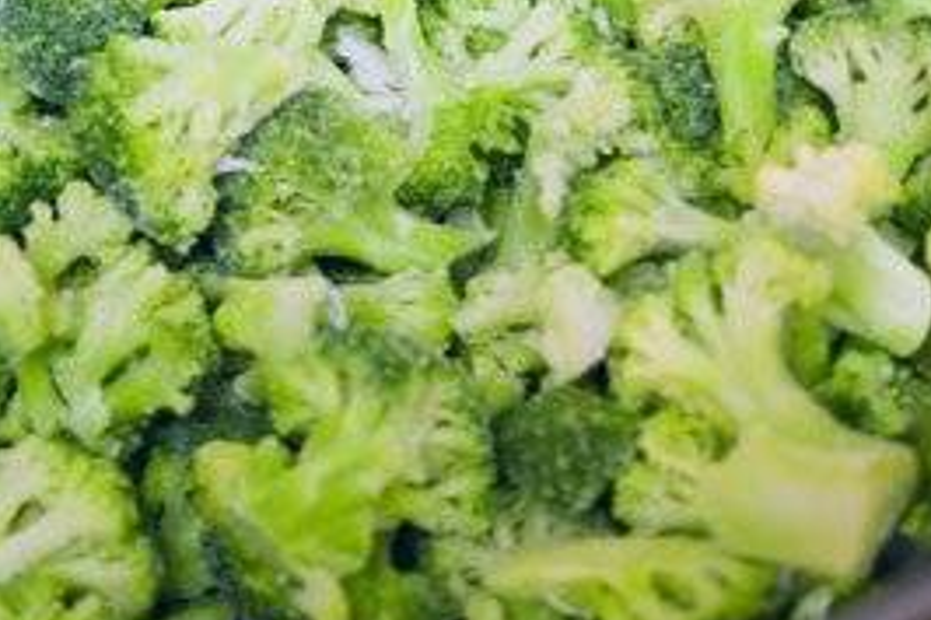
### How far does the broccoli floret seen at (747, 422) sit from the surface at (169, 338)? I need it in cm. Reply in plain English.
The vector from the surface at (169, 338) to the broccoli floret seen at (747, 422) has a length of 8 cm.

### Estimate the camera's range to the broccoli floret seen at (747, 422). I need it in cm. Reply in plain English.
The broccoli floret seen at (747, 422) lies at roughly 49 cm from the camera.

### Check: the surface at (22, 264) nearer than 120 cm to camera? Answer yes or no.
yes

